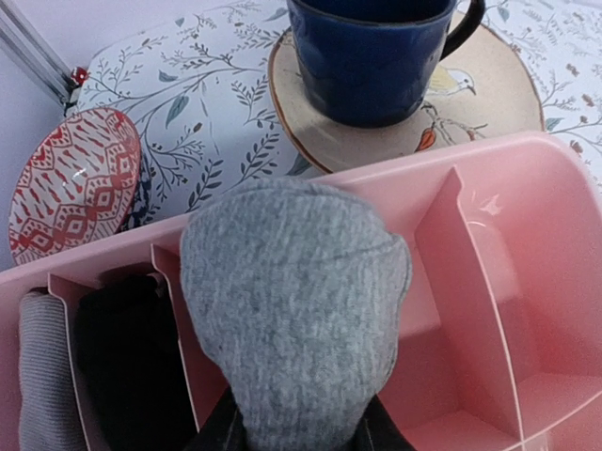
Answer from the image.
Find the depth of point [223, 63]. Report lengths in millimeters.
roughly 246 millimeters
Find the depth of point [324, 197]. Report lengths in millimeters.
roughly 74 millimeters
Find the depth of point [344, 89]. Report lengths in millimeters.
roughly 159 millimeters
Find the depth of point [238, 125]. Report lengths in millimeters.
roughly 221 millimeters
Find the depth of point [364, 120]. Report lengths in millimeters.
roughly 182 millimeters
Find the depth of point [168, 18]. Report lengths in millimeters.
roughly 279 millimeters
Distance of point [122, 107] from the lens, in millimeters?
roughly 245 millimeters
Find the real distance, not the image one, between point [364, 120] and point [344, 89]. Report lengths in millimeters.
roughly 29 millimeters
